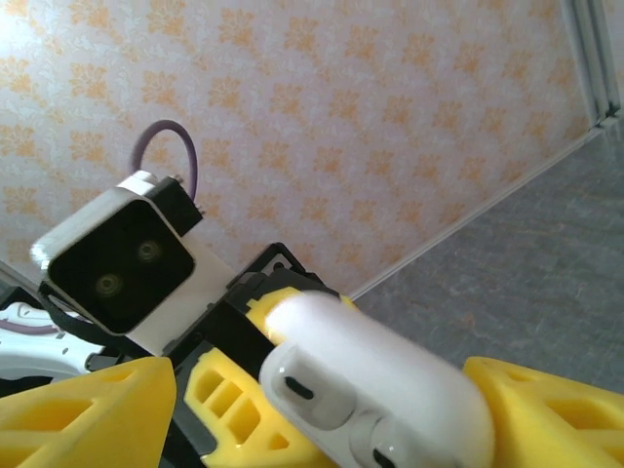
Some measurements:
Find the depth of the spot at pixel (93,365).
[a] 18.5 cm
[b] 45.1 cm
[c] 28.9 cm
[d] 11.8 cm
[c]
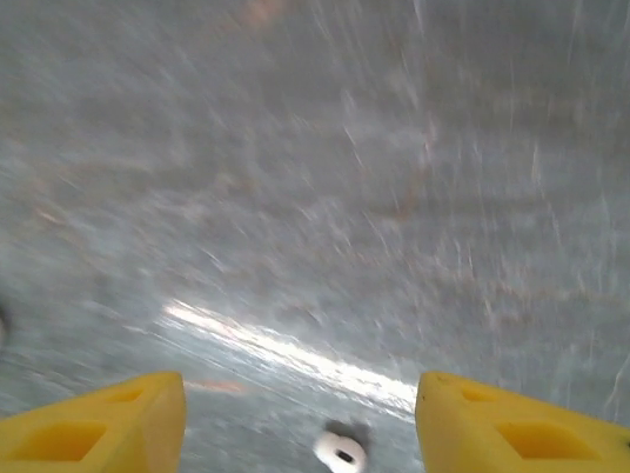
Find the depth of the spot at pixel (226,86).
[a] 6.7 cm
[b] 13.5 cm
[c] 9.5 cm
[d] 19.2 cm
[d]
